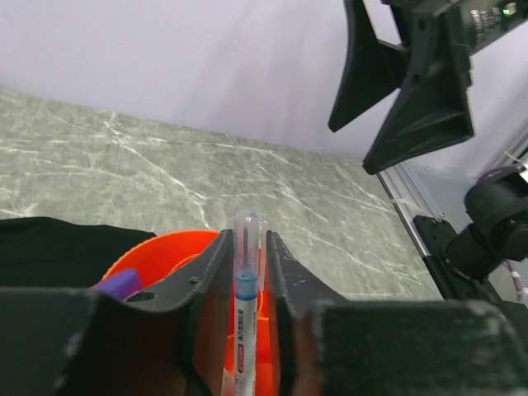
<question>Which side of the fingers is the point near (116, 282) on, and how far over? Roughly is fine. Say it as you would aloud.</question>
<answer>left seven centimetres</answer>
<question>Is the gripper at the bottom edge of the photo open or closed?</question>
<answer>It appears to be nearly closed around a slim object.</answer>
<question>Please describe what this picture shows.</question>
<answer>The picture shows dark gripper fingers around a slim white object with a clear tip above an orange-red container on a grey marbled surface, with a black cloth to the left and another dark robotic gripper at the upper right.</answer>
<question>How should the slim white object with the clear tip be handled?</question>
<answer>Grip it gently and keep it upright.</answer>
